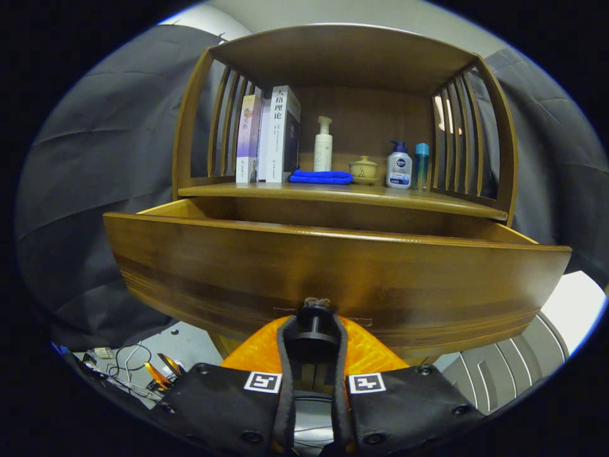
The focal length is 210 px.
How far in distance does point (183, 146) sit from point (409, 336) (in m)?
0.43

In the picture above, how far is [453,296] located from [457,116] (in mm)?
474

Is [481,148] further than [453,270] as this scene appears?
Yes

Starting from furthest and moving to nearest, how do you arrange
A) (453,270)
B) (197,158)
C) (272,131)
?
1. (197,158)
2. (272,131)
3. (453,270)

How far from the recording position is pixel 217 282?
0.513ft

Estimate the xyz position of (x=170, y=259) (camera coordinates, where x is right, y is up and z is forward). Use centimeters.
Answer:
(-12.3, -3.1, 16.0)

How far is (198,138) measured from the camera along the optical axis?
2.556 feet

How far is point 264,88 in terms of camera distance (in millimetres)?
507

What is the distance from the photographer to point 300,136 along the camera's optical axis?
553 mm

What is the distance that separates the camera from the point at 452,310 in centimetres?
12.8

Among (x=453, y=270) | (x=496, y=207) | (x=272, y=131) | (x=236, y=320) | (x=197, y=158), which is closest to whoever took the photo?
(x=453, y=270)

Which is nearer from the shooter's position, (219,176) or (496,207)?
(496,207)

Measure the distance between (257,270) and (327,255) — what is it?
0.05 m

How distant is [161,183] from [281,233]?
0.88 m

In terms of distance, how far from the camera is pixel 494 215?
0.20 meters

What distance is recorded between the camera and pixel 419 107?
0.45 metres

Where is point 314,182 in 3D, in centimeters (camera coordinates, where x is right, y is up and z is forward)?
(2.1, 11.0, 42.3)

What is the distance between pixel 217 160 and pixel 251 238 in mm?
384

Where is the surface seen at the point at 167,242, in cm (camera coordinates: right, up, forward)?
(-12.2, -1.3, 15.5)

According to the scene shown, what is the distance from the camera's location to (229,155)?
440 millimetres

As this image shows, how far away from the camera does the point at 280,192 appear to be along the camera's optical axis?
0.27 meters

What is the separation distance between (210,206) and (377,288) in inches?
12.53

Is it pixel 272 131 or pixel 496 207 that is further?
pixel 272 131
